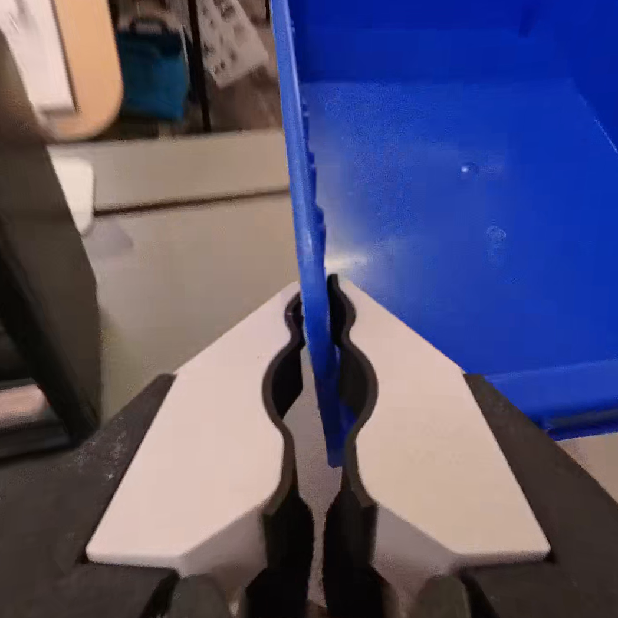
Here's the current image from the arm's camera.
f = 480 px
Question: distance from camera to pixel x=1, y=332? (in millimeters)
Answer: About 249 millimeters.

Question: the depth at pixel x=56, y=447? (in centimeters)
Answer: About 30.8 centimeters.

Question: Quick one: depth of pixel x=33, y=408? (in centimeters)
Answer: About 28.1 centimeters.

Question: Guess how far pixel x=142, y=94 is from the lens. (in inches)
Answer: About 82.0 inches.

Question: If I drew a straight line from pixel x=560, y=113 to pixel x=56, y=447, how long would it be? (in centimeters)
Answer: About 37.5 centimeters.

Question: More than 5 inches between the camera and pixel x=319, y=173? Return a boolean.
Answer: True

